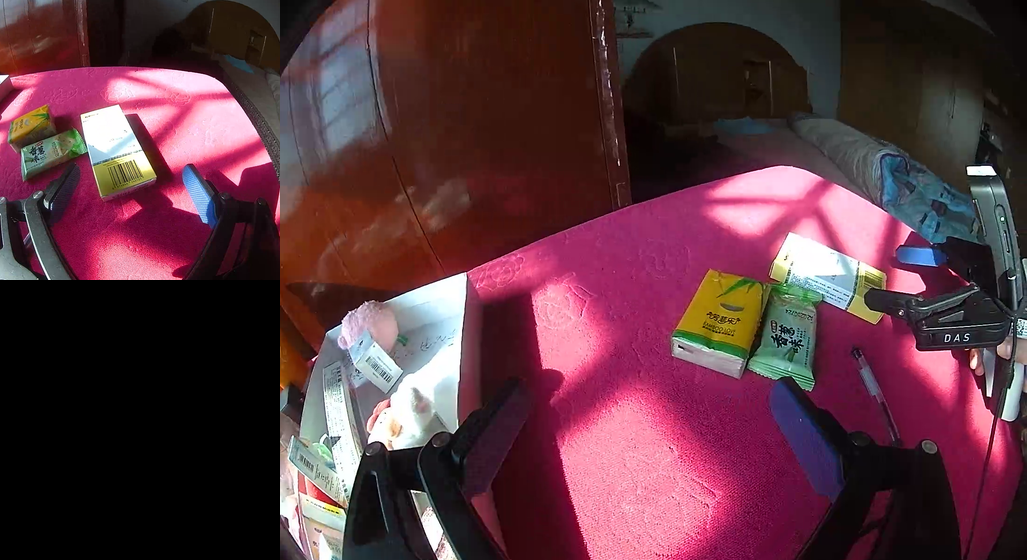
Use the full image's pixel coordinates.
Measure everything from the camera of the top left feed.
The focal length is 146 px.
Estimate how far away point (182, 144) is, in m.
0.182
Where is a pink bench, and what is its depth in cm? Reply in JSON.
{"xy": [180, 106], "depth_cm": 23.5}
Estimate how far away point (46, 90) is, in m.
0.269
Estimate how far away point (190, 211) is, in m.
0.122
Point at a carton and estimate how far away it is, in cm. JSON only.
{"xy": [116, 148], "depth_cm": 15.1}
